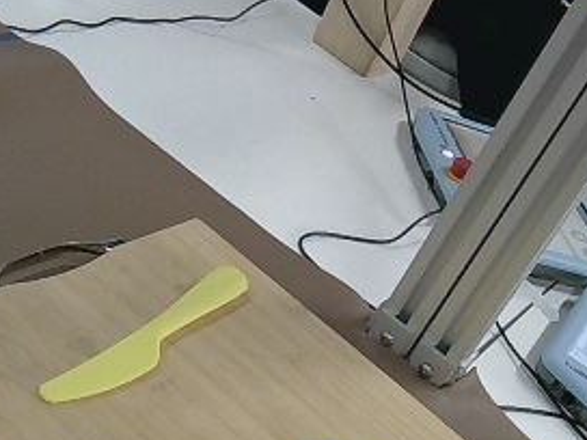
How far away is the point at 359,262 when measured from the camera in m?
0.94

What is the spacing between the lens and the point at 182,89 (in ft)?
3.53

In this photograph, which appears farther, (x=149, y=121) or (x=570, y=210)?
(x=149, y=121)

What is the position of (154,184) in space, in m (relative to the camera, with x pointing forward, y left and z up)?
(0.701, 0.097, 0.024)

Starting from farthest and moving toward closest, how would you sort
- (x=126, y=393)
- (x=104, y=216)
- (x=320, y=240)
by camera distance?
(x=320, y=240)
(x=104, y=216)
(x=126, y=393)

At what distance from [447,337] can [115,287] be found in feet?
0.69

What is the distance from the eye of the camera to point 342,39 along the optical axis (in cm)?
132.4

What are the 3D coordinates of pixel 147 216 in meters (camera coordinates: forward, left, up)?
(0.665, 0.096, 0.002)

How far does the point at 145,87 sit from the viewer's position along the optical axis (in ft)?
3.44

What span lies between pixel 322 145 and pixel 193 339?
0.58m

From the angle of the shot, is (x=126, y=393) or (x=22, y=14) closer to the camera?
(x=126, y=393)

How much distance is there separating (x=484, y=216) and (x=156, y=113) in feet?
1.66

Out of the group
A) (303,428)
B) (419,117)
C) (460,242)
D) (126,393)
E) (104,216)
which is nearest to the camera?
(126,393)

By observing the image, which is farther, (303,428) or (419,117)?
(419,117)

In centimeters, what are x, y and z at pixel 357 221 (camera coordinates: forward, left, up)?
(100.5, -6.4, -0.1)

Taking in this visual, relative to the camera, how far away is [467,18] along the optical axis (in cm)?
158.7

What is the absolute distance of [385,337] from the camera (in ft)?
2.11

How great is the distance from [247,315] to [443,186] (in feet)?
1.75

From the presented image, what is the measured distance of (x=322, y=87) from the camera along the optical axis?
1238 millimetres

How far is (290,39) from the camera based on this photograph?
1317 mm

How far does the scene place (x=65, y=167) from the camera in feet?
2.21

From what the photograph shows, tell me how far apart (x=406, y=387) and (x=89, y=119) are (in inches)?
12.01

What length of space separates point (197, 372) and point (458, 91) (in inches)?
39.58
